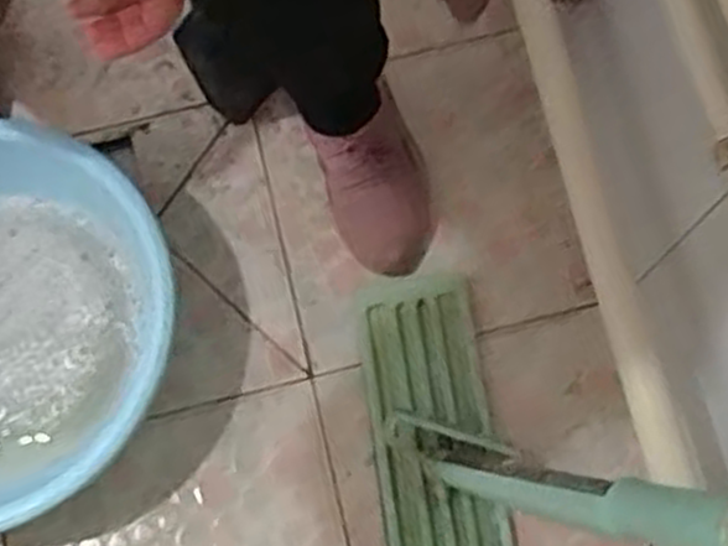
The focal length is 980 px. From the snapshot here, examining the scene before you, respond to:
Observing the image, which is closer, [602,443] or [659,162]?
[659,162]

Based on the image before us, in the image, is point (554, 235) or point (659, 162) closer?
point (659, 162)

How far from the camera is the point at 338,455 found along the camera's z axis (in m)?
0.912

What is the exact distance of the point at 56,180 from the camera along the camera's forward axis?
89.9cm

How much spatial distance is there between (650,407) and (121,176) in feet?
1.611

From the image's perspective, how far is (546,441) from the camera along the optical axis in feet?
3.086

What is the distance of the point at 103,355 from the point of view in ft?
2.989

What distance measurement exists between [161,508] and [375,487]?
198mm

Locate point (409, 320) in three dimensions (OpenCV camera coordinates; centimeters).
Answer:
(4.3, 4.4, 92.5)

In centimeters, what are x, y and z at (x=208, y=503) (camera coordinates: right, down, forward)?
(-14.1, 20.9, 91.4)

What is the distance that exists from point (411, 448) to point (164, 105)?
16.52 inches

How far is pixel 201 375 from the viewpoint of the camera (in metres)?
0.940

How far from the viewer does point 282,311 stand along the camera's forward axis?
0.948m

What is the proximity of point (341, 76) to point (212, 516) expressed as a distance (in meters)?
0.416

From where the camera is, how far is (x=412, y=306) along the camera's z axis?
924 millimetres

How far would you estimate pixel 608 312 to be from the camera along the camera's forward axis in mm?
696

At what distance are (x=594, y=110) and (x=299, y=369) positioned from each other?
0.368 m

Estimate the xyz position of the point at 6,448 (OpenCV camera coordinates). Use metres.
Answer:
(-0.313, 0.154, 0.887)

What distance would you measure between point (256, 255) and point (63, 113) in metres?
0.247

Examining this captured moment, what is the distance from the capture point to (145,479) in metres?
0.915
